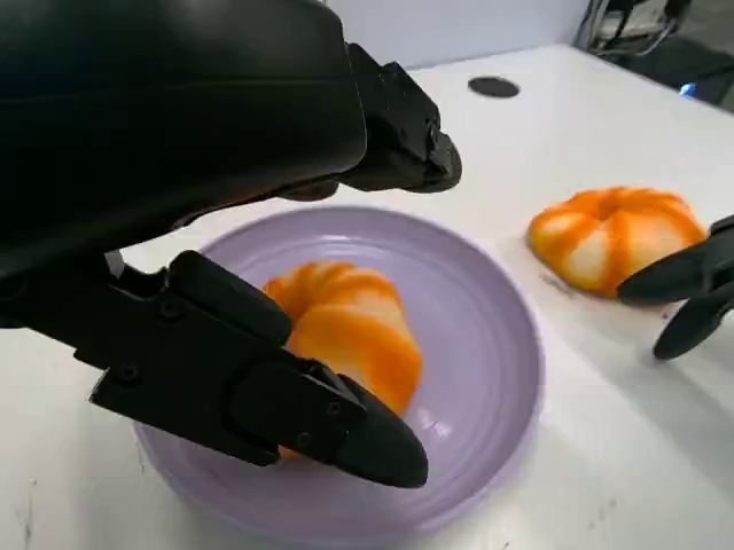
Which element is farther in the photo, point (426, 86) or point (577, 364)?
point (426, 86)

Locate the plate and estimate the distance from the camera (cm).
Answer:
[482,345], 24.0 cm

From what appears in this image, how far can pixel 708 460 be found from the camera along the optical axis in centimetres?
20.9

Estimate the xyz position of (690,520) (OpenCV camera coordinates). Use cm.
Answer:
(13.6, 10.5, 19.1)

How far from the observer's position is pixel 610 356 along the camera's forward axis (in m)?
0.246

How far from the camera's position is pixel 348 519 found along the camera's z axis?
179 mm

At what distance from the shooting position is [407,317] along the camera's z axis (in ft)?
0.829

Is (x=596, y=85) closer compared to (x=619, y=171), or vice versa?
(x=619, y=171)

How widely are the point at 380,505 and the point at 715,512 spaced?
14.5 cm

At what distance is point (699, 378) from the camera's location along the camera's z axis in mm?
238

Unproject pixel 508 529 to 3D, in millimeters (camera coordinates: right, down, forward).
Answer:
(56, 106, 186)

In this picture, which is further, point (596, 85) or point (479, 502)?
point (596, 85)

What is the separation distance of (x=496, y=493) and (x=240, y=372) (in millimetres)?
153

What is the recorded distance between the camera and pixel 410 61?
48.7 centimetres

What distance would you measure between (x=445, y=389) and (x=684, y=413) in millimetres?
121

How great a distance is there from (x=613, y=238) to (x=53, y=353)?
31.4cm

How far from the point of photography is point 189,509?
18.7 cm

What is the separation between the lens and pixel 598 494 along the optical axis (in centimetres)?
19.7
